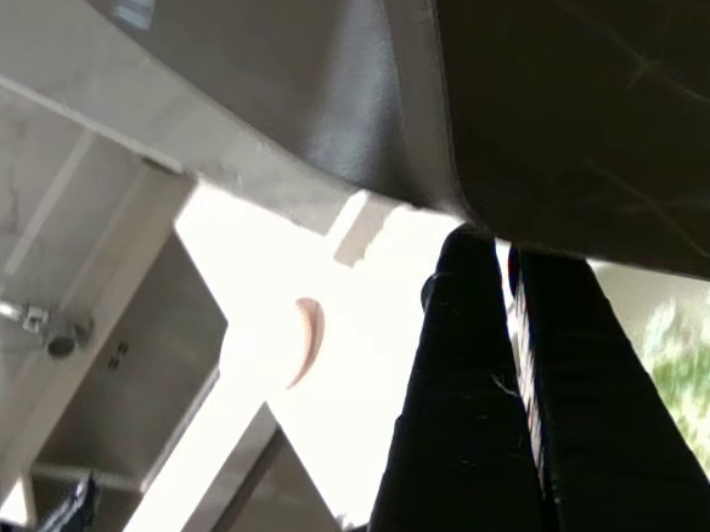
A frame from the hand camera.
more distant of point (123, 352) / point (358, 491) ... point (123, 352)
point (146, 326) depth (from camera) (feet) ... 4
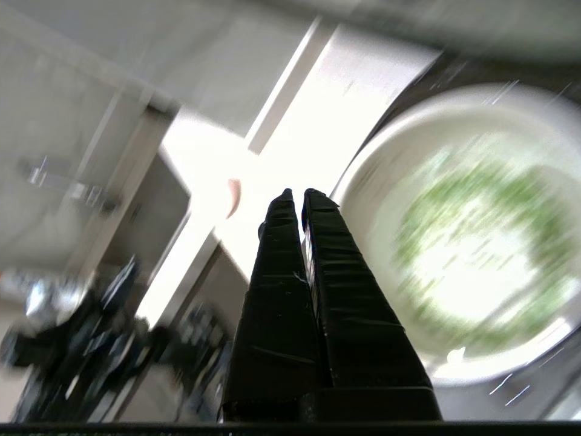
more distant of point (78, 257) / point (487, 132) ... point (78, 257)
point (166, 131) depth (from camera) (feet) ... 4
